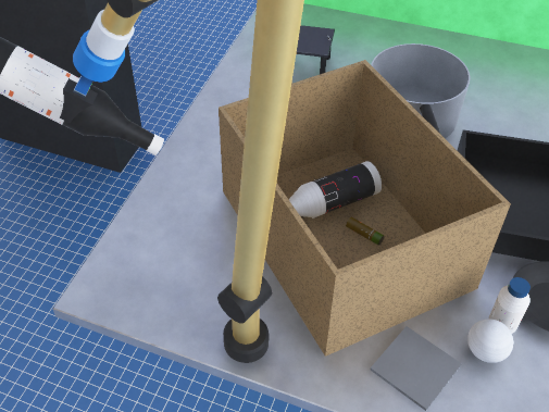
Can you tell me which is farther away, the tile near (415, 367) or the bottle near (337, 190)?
bottle
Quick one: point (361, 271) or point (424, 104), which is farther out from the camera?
point (424, 104)
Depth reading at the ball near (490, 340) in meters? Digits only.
1.10
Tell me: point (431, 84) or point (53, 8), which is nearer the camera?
point (431, 84)
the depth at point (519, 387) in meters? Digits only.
1.11
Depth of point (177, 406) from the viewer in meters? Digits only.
1.87
